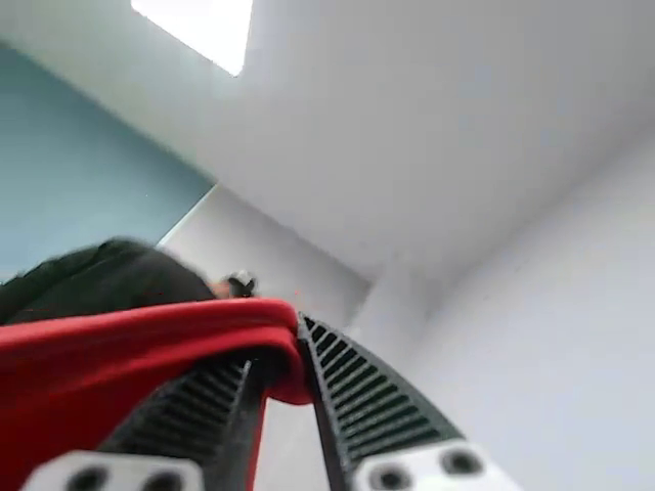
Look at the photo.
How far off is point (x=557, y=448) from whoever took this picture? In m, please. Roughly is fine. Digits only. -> 0.89
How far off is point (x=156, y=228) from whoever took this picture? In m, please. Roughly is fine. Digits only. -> 2.23
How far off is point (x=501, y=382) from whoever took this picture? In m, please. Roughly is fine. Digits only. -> 1.21
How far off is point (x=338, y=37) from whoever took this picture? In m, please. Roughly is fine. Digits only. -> 1.51
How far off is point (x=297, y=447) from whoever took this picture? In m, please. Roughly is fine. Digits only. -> 1.68
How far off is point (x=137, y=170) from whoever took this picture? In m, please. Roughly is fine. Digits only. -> 2.34
